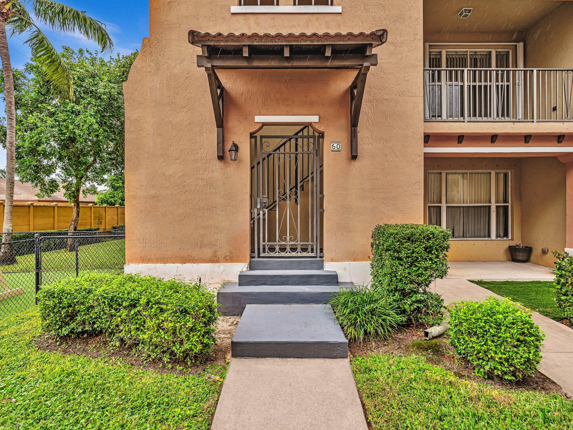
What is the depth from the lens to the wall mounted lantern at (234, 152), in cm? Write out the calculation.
Opposite edges: (233, 141), (231, 160)
Real size across the line of sight: about 35.0 cm
Size in the image = sqrt((233 - 231)^2 + (160 - 141)^2) = 19 px
Focal length: about 280 px
Distance = focal length * real size / size in the image = 280 * 35.0 / 19 = 515.8 cm
